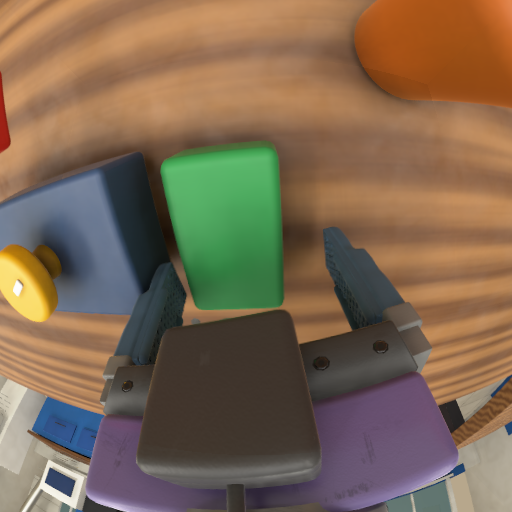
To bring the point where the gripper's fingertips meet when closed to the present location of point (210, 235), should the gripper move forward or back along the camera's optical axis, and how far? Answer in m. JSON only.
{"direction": "back", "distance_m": 0.026}

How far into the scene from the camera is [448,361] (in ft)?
0.879

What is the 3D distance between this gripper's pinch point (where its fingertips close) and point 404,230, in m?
0.119

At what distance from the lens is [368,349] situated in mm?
63

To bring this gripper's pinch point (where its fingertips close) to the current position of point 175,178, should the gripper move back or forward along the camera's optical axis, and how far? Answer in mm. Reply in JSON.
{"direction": "back", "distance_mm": 42}

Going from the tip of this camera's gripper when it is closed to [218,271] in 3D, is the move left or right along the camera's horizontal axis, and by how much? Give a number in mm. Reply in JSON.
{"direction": "left", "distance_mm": 18}

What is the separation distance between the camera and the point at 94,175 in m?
0.095

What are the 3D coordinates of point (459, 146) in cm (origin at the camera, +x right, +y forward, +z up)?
(14.8, 13.1, 8.0)

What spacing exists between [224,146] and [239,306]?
0.096m

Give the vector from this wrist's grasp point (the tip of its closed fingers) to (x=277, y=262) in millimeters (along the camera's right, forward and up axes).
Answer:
(16, -17, 1)

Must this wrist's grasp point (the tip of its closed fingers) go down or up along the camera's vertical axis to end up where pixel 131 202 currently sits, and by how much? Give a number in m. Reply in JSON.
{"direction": "up", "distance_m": 0.034}

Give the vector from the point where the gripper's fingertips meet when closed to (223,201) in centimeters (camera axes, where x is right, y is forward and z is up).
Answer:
(-1.2, -3.6, 3.2)

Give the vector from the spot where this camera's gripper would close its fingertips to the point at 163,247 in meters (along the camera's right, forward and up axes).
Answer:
(-0.059, 0.005, 0.011)

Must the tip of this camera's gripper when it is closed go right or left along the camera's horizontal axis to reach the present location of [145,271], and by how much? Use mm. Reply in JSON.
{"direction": "left", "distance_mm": 60}

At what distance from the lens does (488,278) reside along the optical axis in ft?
0.627

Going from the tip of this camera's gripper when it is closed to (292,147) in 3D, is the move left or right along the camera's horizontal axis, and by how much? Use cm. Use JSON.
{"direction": "right", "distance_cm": 2.6}

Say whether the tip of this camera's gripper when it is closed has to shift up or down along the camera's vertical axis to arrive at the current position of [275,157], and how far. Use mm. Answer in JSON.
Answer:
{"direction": "up", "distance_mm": 51}

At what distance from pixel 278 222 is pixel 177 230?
0.054m

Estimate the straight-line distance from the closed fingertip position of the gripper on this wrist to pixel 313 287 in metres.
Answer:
0.067
